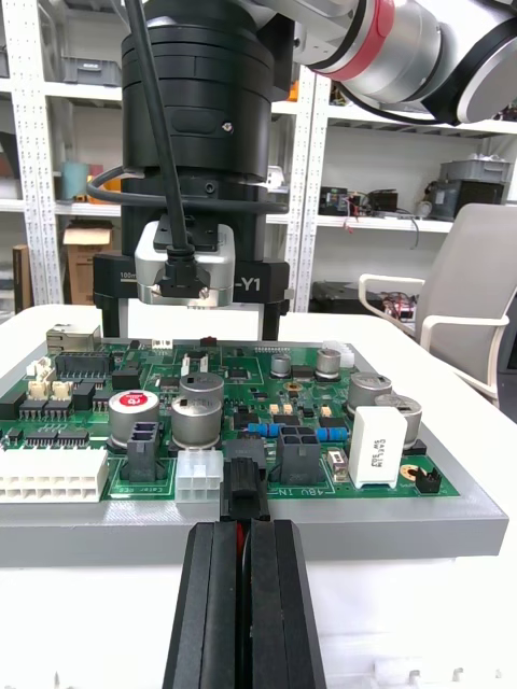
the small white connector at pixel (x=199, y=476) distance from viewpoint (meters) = 0.14
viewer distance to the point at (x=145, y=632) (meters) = 0.14
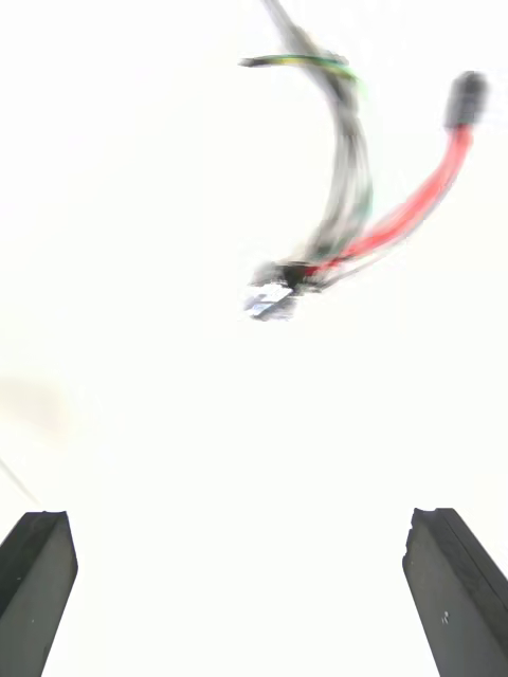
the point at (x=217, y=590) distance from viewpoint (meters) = 0.35
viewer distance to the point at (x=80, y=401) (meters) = 0.32
